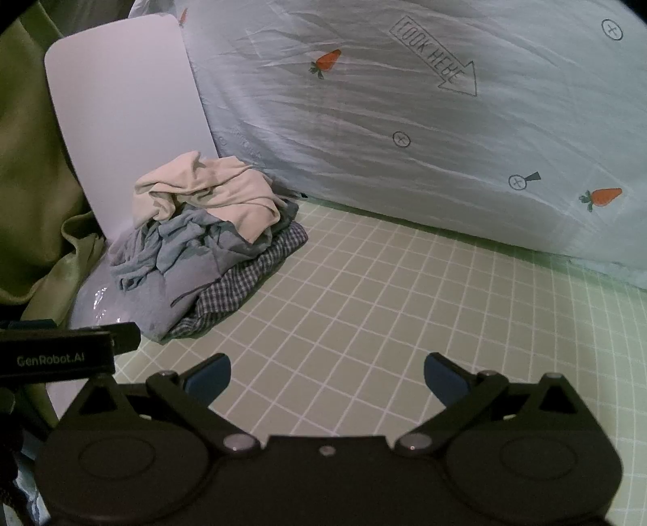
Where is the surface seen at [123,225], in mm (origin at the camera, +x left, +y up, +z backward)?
(454, 113, -543)

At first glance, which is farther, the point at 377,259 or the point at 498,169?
the point at 377,259

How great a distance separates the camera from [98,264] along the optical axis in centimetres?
46.3

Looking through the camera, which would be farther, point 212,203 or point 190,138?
point 190,138

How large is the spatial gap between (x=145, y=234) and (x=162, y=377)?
0.511m

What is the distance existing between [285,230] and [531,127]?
0.408 meters

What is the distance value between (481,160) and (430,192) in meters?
0.104

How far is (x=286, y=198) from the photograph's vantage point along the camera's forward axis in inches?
25.90

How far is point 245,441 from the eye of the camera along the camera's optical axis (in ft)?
0.173

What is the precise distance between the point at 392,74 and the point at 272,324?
1.223 feet

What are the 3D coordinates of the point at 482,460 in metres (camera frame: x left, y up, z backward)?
(-0.029, -0.035, -0.045)

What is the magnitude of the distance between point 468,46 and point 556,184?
0.696 ft

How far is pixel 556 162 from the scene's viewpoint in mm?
289

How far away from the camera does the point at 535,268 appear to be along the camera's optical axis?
40.9 centimetres

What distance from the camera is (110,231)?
518mm

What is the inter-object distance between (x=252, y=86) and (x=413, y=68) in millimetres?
337

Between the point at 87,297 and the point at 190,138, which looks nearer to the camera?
the point at 87,297

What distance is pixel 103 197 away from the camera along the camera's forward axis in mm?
489

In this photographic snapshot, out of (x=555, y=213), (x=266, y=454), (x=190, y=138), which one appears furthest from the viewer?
(x=190, y=138)

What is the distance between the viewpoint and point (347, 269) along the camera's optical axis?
448mm

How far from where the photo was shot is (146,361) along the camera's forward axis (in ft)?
1.128

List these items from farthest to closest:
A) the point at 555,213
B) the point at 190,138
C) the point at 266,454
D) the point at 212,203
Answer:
1. the point at 190,138
2. the point at 212,203
3. the point at 555,213
4. the point at 266,454

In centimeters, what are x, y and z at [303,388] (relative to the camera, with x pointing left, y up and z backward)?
(3.0, -11.9, -30.8)
